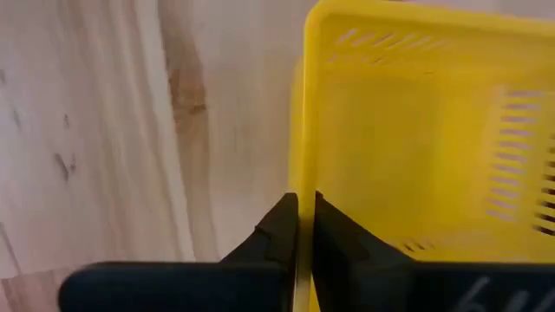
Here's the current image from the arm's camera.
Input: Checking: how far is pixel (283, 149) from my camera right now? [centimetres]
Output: 14.5 centimetres
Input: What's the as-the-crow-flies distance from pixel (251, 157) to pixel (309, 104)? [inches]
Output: 2.7 inches
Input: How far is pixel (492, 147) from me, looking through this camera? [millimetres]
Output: 173 millimetres
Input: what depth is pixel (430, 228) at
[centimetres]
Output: 17.3 centimetres
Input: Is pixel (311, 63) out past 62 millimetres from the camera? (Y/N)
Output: Y
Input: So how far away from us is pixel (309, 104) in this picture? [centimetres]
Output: 7.9 centimetres
